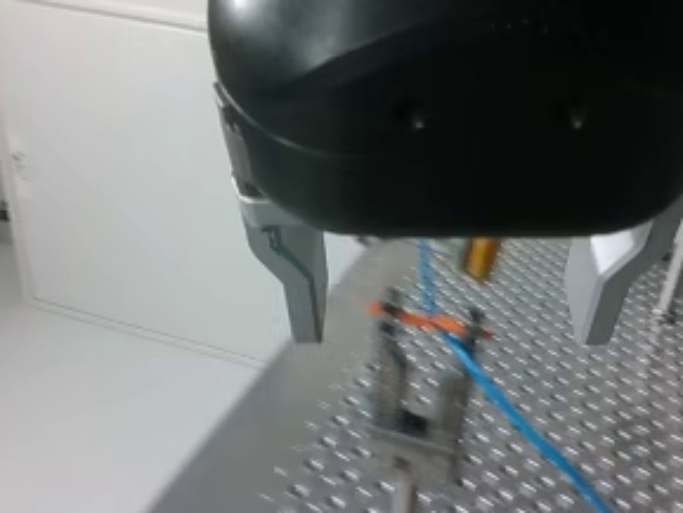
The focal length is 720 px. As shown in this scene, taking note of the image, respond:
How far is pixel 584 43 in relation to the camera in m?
0.074

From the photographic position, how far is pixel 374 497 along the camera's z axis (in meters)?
0.367

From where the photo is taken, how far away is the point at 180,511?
1.160 ft

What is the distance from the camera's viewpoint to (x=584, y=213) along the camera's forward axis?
0.090m

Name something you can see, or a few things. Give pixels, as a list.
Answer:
- blue cable [514, 412]
- clip [424, 325]

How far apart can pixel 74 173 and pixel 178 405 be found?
20.69 inches

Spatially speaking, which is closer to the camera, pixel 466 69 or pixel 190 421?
pixel 466 69

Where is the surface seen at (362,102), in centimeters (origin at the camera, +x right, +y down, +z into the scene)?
(0.2, -1.7, 8.0)

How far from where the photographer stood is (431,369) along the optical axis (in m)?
0.470

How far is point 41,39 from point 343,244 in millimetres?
692

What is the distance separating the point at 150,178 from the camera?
4.852 ft

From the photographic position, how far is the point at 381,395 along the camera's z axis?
8.98 inches

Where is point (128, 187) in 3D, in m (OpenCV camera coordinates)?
(-0.431, -0.139, 1.509)

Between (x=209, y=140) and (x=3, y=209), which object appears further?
(x=3, y=209)

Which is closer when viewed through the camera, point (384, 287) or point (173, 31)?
point (384, 287)

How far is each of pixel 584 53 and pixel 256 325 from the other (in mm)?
1500

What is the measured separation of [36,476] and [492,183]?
1384 mm

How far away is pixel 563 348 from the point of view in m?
0.503
